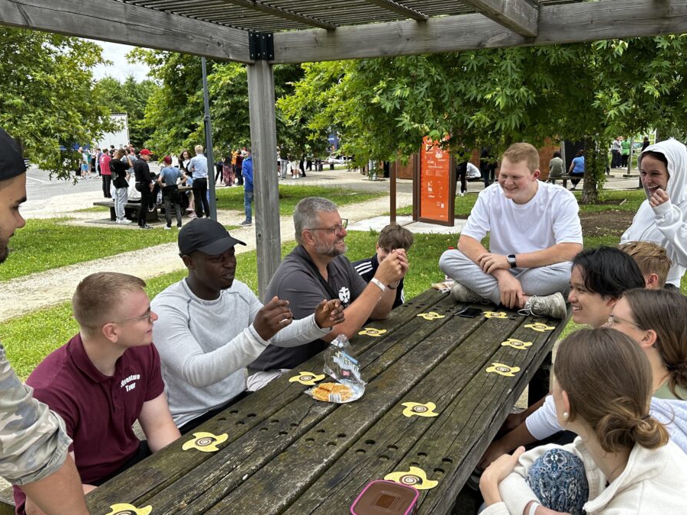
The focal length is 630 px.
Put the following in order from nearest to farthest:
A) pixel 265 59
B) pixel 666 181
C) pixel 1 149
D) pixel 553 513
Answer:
pixel 1 149 < pixel 553 513 < pixel 666 181 < pixel 265 59

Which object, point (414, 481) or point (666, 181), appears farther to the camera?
point (666, 181)

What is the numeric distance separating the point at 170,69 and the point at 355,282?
1822 cm

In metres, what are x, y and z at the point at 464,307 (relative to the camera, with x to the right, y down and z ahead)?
(0.78, 0.32, 4.06)

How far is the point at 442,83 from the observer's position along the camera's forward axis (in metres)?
7.79

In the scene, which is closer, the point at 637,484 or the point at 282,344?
the point at 637,484

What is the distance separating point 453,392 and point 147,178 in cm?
1366

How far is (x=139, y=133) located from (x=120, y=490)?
6845 centimetres

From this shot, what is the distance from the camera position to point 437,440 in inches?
85.9

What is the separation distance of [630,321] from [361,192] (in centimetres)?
1974

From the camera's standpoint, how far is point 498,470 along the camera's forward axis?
2000 millimetres

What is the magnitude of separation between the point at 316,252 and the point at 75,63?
39.5 ft

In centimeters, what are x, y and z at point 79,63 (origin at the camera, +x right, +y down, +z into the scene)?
(-564, -414, 1360)

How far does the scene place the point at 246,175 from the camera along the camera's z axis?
15335 mm

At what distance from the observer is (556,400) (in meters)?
1.82

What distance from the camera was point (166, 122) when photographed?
20813 mm

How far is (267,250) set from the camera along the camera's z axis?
5.33m

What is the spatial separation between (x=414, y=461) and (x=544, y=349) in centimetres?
149

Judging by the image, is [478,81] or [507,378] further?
[478,81]

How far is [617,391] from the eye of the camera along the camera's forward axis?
1.67 meters

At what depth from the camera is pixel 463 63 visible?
25.1 ft

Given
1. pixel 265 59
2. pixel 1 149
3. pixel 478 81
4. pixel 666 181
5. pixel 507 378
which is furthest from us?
pixel 478 81

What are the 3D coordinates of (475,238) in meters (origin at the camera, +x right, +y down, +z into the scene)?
(0.94, -0.13, 4.46)
